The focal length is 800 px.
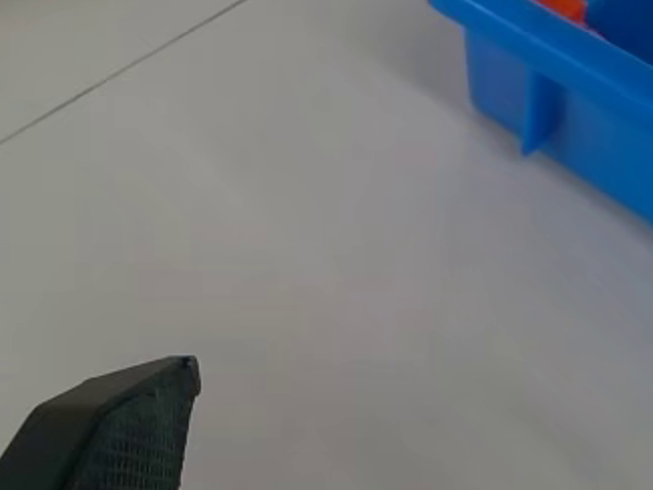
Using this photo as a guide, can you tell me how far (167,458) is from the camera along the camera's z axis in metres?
0.092

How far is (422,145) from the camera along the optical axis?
25.6 cm

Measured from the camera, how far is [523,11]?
203 mm

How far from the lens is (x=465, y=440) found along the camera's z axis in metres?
0.191

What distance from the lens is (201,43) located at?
0.985 feet

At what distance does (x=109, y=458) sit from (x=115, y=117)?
0.225m

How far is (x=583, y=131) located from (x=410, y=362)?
82 mm

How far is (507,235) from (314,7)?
0.411 feet

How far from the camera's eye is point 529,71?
0.695ft

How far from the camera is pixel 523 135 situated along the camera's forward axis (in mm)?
237

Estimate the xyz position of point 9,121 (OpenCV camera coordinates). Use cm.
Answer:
(-11.0, -4.2, 29.1)

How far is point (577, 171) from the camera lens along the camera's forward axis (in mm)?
238

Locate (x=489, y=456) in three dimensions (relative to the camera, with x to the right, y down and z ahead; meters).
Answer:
(0.040, 0.052, 0.187)

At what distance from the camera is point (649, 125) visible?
7.18 inches

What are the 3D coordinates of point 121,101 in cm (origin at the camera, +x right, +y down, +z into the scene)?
(-7.1, -4.9, 28.8)

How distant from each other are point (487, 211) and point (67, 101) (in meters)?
0.155
